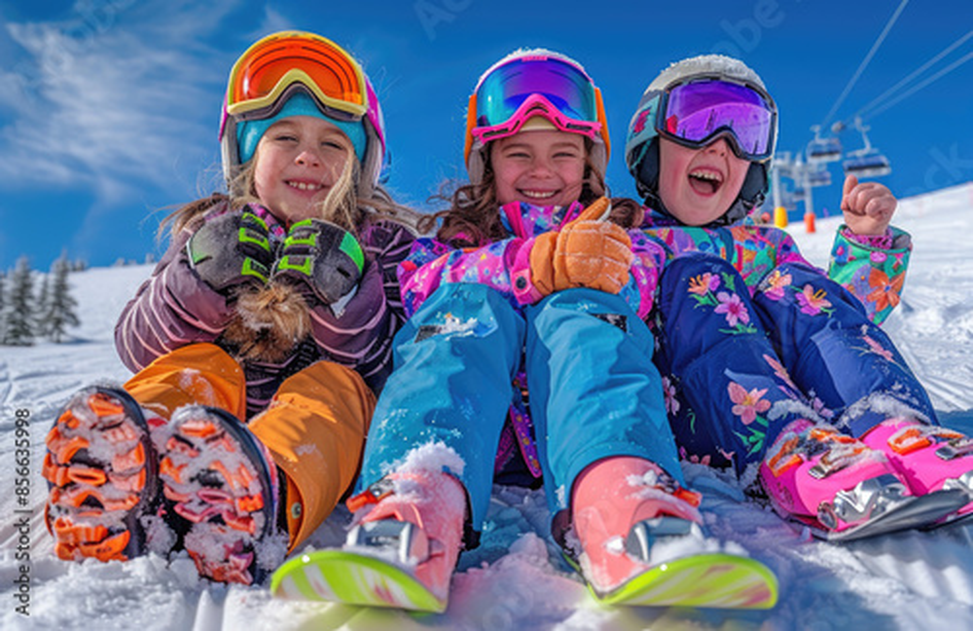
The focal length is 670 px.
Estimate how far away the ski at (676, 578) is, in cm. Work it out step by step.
Edges: (597, 593), (778, 599)
Actual size: about 25.0 cm
Size in the image = sqrt((778 - 597)^2 + (599 - 593)^2) = 181 px
Depth = focal length * actual size / size in the image = 670 * 25.0 / 181 = 92.5 cm
